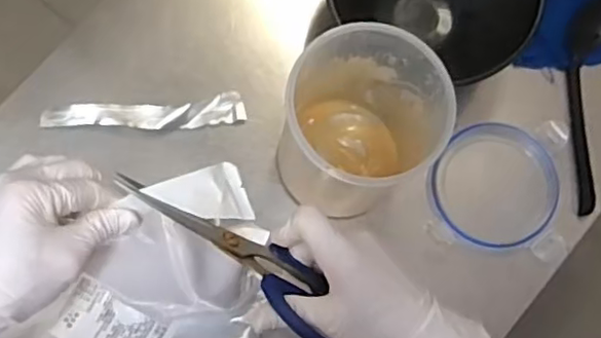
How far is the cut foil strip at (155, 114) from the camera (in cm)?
60.9
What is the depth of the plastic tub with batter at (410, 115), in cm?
55.0
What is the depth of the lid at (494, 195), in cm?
60.8
